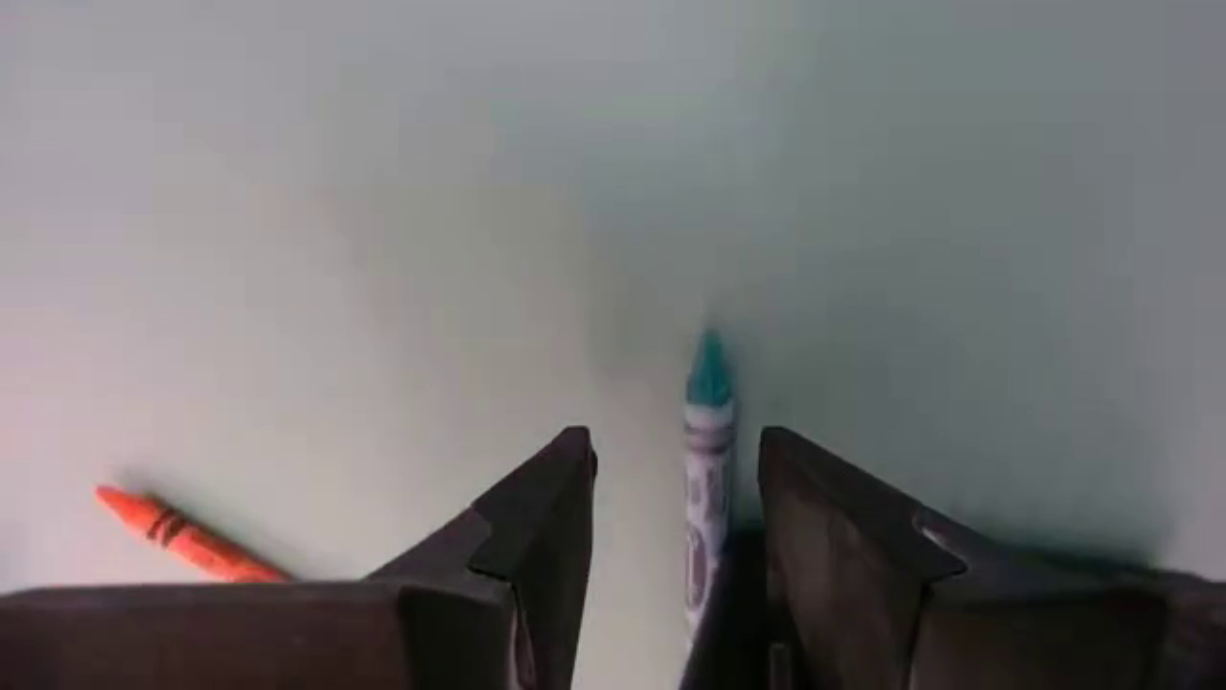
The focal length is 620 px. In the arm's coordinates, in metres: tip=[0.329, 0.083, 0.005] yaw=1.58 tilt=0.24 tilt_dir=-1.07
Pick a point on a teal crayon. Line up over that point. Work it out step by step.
Teal crayon: at (707, 470)
Where the gripper would land: (693, 384)
Error right in the picture ≈ 0.005 m
Error up in the picture ≈ -0.022 m
Picture right, in the arm's axes = (cos(yaw), sin(yaw)) = (cos(1.58), sin(1.58)) = (-0.009, 1.000)
Picture up, in the arm's axes = (-sin(yaw), cos(yaw)) = (-1.000, -0.009)
Move = error right * picture right + error up * picture up = 0.005 * (-0.009, 1.000) + (-0.022) * (-1.000, -0.009) = (0.022, 0.005) m
New position = tip + move = (0.329, 0.083) + (0.022, 0.005) = (0.351, 0.088) m
Length of the move = sqrt(0.022^2 + 0.005^2) = 0.023 m
Already lined up (within 0.02 m)? 0.023 >= 0.02, so no
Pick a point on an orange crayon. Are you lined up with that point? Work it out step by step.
Orange crayon: at (181, 533)
Where the gripper would land: (693, 384)
Error right in the picture ≈ -0.166 m
Error up in the picture ≈ -0.077 m
Picture right, in the arm's axes = (cos(yaw), sin(yaw)) = (cos(1.58), sin(1.58)) = (-0.009, 1.000)
Picture up, in the arm's axes = (-sin(yaw), cos(yaw)) = (-1.000, -0.009)
Move = error right * picture right + error up * picture up = -0.166 * (-0.009, 1.000) + (-0.077) * (-1.000, -0.009) = (0.078, -0.165) m
New position = tip + move = (0.329, 0.083) + (0.078, -0.165) = (0.407, -0.082) m
Length of the move = sqrt(0.078^2 + (-0.165)^2) = 0.183 m
Lined up (within 0.02 m)? 0.183 >= 0.02, so no
